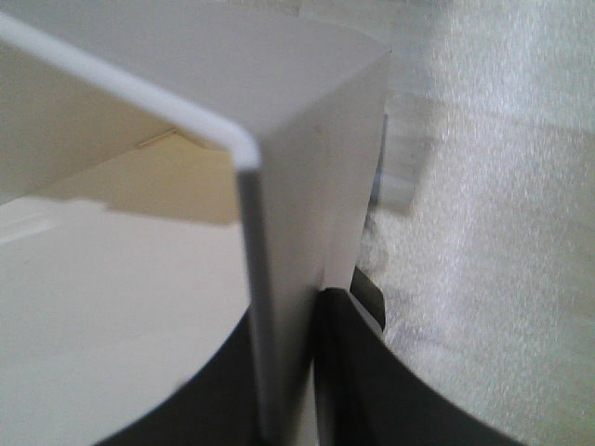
Where along the depth axis is pixel (534, 241), counting from the camera? A rough figure will do.
Answer:
I'd estimate 66 cm.
In this picture, how far from the camera is pixel (11, 387)? A rough figure will do.
Answer:
Looks like 25 cm.
Figure out whether pixel (388, 233) or pixel (255, 257) is nearer the camera.
Answer:
pixel (255, 257)
Say the depth of pixel (295, 338). A rough figure will do.
Answer:
It's roughly 10 cm from the lens.
Under 100 cm from the camera, pixel (523, 276)? Reply YES or NO.
Answer:
YES
At what distance from the camera does pixel (568, 410) appear? A rough figure will do.
Answer:
Estimated at 67 cm.
how far is it pixel (388, 233) to pixel (523, 276)
A rough figure will do.
Answer:
It's about 20 cm.
